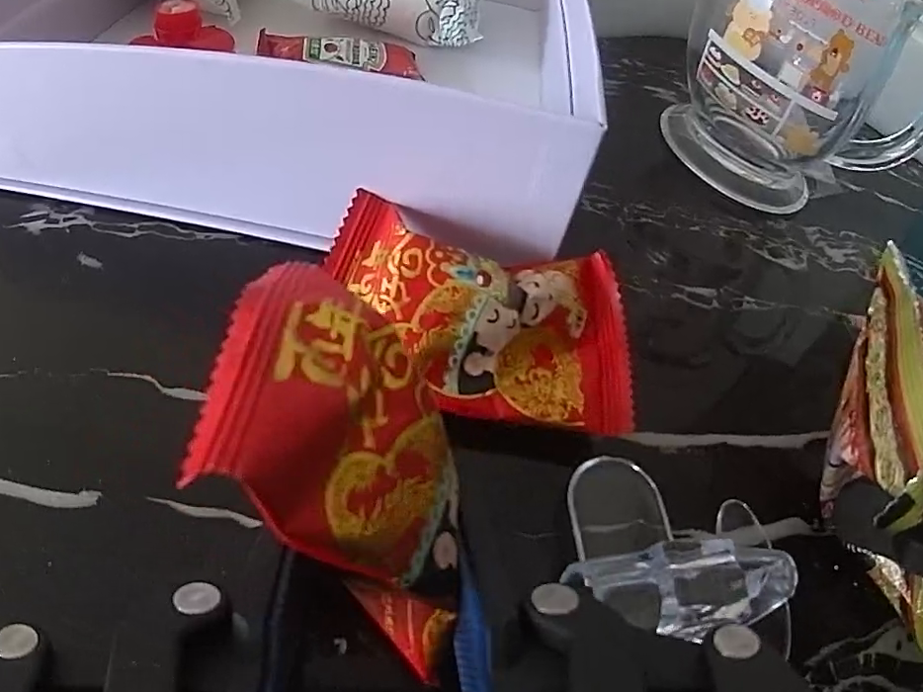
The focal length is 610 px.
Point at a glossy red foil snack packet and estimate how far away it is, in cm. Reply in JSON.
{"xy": [507, 342], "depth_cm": 14.5}
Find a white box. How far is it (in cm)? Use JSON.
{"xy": [36, 97], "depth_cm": 15.4}
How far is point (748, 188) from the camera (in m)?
0.218
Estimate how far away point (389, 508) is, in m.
0.078
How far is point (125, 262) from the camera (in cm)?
17.2
